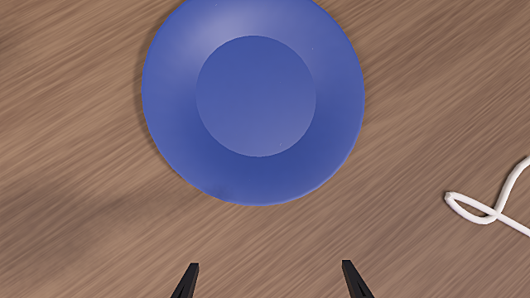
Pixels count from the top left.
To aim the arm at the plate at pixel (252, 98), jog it 1.3 cm left and 5.7 cm up.
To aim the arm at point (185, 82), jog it 6.8 cm left and 7.1 cm up.
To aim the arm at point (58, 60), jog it 16.4 cm left and 8.9 cm up.
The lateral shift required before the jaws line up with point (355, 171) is 8.2 cm right.
